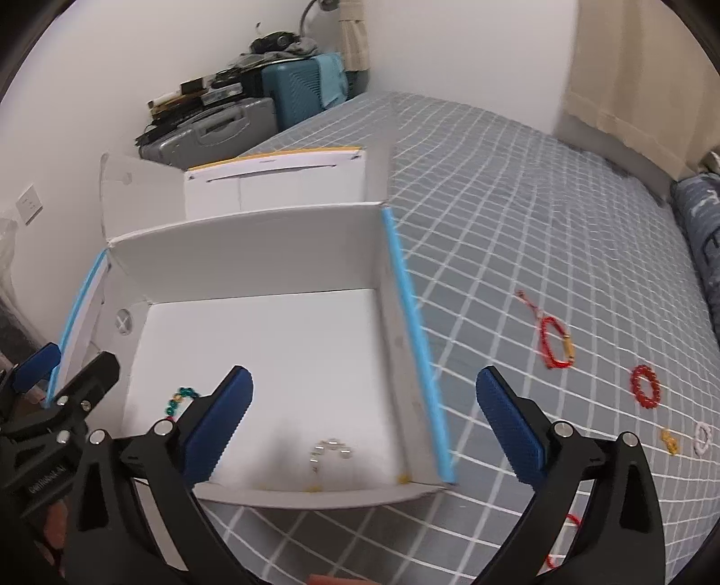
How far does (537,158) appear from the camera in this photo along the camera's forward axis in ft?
2.259

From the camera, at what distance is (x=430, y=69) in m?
0.844

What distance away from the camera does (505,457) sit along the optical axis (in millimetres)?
208

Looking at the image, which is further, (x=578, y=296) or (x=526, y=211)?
(x=526, y=211)

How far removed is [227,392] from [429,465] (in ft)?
0.398

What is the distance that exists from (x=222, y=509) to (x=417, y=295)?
0.324 meters

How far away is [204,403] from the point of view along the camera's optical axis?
7.6cm

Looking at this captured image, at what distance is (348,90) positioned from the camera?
3.269 ft

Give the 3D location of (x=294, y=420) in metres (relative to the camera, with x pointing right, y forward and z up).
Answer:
(-0.069, 0.235, -0.121)

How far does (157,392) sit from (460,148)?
87.5cm

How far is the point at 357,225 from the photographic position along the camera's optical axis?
0.260m

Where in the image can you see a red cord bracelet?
(555, 343)

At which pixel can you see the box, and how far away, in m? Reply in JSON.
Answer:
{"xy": [251, 255], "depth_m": 0.273}

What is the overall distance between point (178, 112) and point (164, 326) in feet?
2.427

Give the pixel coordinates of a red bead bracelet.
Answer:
(645, 387)

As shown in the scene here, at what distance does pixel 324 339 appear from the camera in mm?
292

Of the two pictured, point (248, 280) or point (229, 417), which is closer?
point (229, 417)

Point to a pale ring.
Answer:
(702, 439)

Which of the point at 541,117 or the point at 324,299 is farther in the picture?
the point at 541,117

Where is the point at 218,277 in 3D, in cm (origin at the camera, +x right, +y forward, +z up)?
(-17.3, 29.0, 1.8)

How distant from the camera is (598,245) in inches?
17.71
